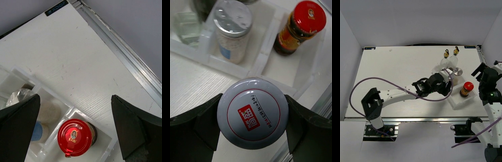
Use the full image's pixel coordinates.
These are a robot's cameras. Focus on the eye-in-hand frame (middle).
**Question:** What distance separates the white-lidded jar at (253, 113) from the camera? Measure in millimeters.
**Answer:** 105

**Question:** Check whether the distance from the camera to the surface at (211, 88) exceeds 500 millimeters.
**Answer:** no

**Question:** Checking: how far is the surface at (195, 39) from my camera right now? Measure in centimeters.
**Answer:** 30.6

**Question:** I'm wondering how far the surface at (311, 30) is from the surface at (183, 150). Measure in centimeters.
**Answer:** 24.9

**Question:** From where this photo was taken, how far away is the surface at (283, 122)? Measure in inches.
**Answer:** 4.2

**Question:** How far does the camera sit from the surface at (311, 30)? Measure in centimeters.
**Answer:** 22.9

